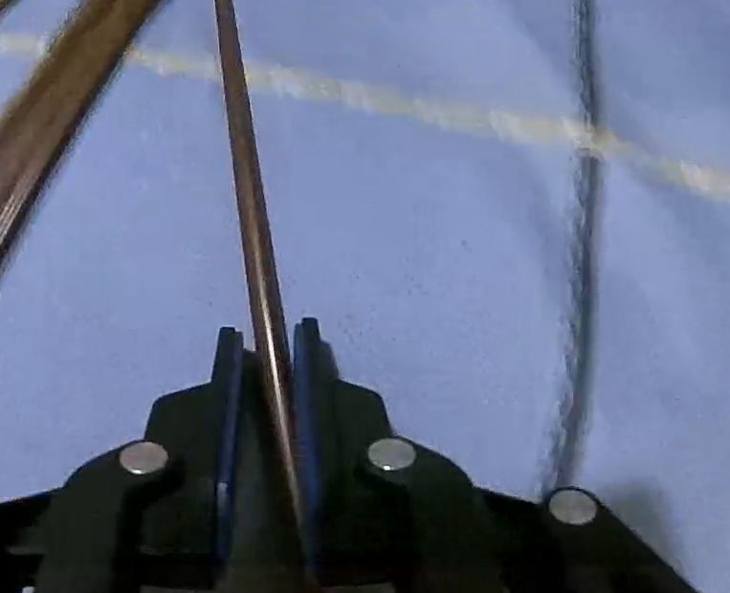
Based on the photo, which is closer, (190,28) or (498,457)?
(498,457)

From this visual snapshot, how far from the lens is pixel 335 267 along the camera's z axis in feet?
0.446

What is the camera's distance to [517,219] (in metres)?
0.140

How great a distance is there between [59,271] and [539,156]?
0.126 meters

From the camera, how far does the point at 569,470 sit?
0.121 m

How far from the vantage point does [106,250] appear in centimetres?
13.5

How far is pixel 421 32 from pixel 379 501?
0.131 meters

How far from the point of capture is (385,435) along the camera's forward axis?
94 millimetres

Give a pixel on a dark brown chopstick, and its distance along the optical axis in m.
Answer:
[241, 122], 0.147 m

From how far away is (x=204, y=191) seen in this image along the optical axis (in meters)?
0.141

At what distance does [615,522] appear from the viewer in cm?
7.4

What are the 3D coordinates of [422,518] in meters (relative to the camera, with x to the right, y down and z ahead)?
(0.008, 0.030, 0.075)

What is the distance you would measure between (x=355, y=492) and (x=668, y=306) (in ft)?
0.312

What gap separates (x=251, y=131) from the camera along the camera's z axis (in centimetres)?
14.6

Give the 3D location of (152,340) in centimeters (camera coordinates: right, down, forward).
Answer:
(-4.8, 1.1, 12.9)

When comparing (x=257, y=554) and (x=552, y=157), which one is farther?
(x=552, y=157)

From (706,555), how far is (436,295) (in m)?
0.095
